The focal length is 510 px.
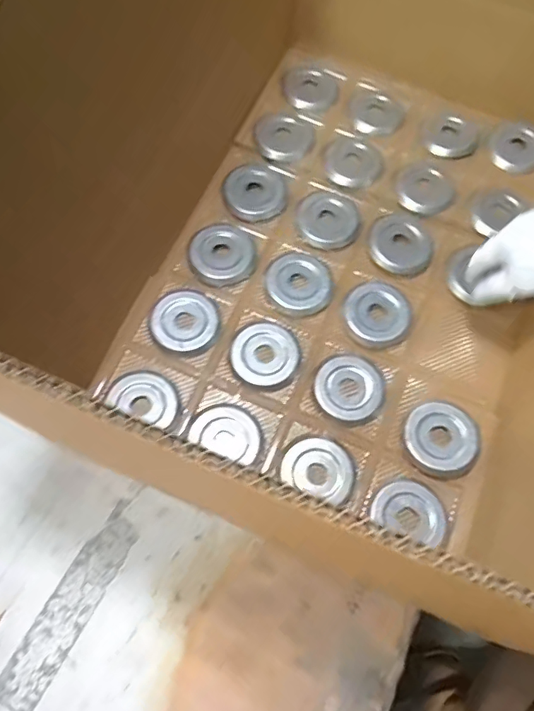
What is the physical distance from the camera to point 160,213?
0.942m

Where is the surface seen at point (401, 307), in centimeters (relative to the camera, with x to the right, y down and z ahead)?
(16.3, -5.8, 61.3)

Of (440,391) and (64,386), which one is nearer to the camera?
(64,386)

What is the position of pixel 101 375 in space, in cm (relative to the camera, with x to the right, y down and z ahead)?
(-18.6, 2.2, 56.9)

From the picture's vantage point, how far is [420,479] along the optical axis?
543 millimetres

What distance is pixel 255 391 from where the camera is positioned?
1.880 feet

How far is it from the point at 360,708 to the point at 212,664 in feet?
0.476

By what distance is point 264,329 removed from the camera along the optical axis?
595 millimetres

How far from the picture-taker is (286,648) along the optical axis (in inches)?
19.44

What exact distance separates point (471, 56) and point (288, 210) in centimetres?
37.5

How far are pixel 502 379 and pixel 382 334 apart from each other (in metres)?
0.150

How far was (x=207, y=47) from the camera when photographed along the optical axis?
810 millimetres

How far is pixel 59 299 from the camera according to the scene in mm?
902

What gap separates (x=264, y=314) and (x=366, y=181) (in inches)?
9.92

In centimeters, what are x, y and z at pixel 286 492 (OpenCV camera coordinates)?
(0.7, 4.8, 17.8)

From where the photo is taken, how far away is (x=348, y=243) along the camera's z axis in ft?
2.147

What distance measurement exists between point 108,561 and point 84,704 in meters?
0.123

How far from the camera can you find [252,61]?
826 millimetres

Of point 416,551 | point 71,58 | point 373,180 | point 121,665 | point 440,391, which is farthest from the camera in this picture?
point 71,58

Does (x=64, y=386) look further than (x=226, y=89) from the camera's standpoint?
No

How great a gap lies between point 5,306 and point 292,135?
21.48 inches

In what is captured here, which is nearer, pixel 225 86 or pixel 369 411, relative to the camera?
pixel 369 411

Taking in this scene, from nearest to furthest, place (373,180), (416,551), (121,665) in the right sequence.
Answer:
1. (416,551)
2. (121,665)
3. (373,180)
